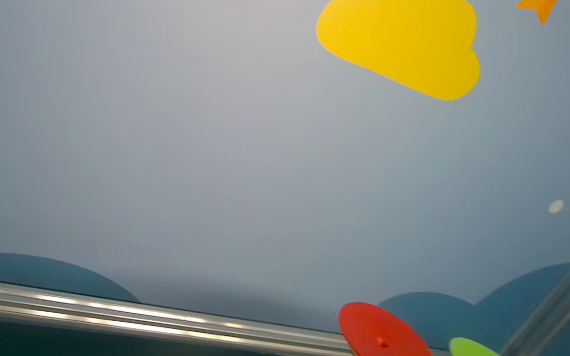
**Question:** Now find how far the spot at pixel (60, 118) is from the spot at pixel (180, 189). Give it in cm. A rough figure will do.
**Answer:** 17cm

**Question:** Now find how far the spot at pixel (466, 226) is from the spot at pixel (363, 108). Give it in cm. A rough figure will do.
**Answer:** 30cm

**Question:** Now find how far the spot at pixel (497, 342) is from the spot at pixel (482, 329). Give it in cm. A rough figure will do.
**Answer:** 7cm

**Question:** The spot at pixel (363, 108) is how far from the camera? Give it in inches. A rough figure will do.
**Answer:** 20in

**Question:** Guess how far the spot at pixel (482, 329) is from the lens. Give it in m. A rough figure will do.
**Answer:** 0.83m

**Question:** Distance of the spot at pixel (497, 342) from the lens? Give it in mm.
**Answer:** 871mm

